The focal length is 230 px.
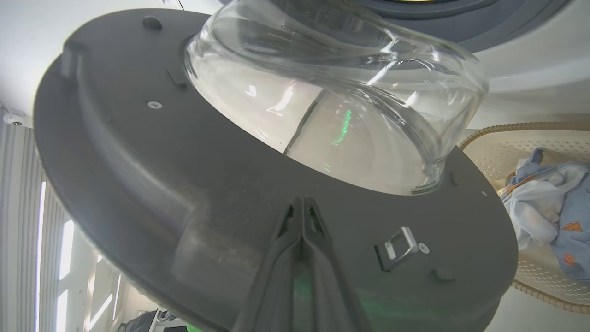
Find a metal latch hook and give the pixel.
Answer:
(398,242)

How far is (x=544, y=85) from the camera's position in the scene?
0.941 ft

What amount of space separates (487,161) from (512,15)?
29.0 centimetres

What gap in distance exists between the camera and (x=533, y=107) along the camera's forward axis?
1.116 ft

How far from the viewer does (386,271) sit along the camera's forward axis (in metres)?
0.112

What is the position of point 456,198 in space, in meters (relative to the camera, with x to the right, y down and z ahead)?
(0.127, 0.026, 0.179)

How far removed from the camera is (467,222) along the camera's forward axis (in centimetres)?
16.4

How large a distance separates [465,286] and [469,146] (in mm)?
388

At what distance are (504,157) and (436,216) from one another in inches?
15.49

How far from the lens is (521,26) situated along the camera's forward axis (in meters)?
0.223

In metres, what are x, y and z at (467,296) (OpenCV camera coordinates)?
(0.092, 0.070, 0.119)

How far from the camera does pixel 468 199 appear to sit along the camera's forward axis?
0.605ft

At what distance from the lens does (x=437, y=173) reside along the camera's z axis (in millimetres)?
192

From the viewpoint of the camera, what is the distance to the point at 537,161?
13.91 inches
